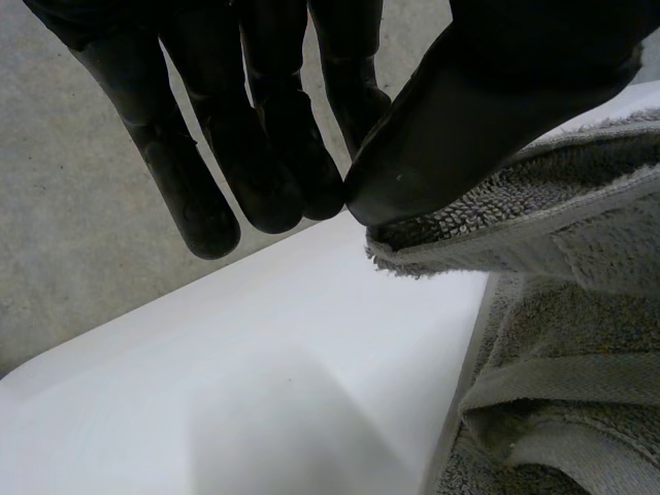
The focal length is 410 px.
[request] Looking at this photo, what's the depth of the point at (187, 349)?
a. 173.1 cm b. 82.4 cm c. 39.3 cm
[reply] c
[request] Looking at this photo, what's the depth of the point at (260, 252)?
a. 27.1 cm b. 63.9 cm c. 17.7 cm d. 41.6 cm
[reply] b
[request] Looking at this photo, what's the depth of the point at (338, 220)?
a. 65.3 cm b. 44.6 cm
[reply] a
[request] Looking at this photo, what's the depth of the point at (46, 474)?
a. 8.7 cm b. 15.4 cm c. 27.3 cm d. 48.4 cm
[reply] c
